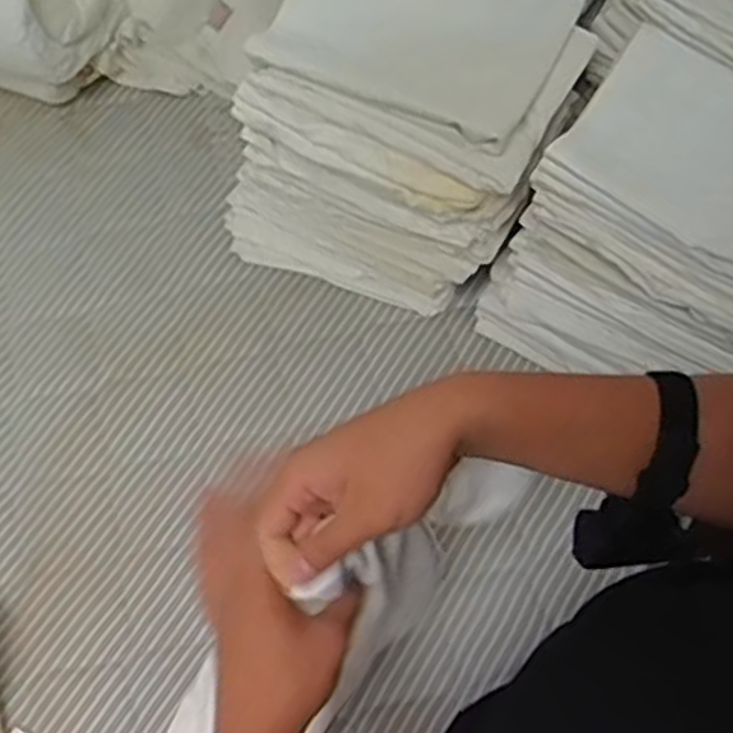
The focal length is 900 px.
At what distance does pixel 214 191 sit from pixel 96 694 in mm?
582

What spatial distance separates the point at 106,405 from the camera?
40.31 inches

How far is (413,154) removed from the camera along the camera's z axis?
826 millimetres

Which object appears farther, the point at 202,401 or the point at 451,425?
the point at 202,401

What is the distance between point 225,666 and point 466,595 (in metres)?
0.42

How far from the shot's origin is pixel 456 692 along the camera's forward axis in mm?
871

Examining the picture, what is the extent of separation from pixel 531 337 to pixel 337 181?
276 millimetres

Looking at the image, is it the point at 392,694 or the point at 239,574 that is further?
the point at 392,694

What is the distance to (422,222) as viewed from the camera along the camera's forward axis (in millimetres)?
890

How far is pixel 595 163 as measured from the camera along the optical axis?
31.20 inches

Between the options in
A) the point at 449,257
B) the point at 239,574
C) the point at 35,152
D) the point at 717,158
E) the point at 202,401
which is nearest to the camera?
the point at 239,574

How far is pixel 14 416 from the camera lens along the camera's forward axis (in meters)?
1.02

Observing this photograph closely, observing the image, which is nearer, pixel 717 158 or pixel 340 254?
pixel 717 158

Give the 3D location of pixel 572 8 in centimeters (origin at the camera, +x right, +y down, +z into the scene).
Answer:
(19.1, -33.1, 82.8)

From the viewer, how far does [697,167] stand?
2.595ft

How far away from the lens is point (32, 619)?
91.7 centimetres

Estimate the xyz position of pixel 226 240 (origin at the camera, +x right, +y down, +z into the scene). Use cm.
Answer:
(-16.7, -15.1, 107.3)

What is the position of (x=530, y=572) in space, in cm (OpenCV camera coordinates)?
(16.6, 21.0, 90.9)

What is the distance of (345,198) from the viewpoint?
3.006 feet

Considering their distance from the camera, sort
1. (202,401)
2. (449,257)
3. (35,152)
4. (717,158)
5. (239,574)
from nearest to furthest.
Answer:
(239,574), (717,158), (449,257), (202,401), (35,152)

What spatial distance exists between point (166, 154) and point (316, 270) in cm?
25.5

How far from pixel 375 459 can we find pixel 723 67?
23.00 inches

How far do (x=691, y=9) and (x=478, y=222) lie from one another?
27.7cm
